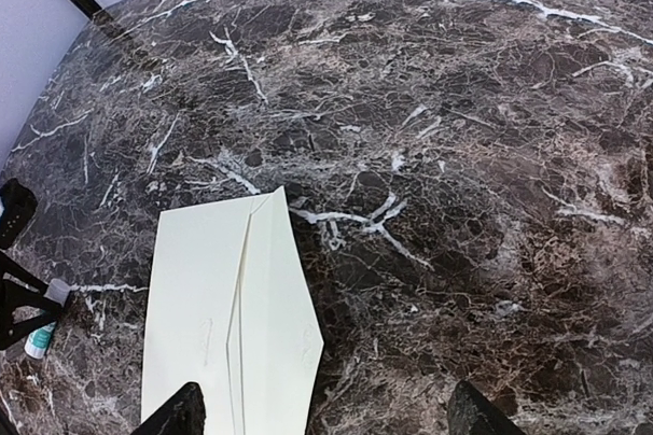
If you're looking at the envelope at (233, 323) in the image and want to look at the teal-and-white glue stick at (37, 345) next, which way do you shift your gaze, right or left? left
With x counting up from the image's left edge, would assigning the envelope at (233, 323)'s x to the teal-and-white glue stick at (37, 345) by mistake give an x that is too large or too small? too large
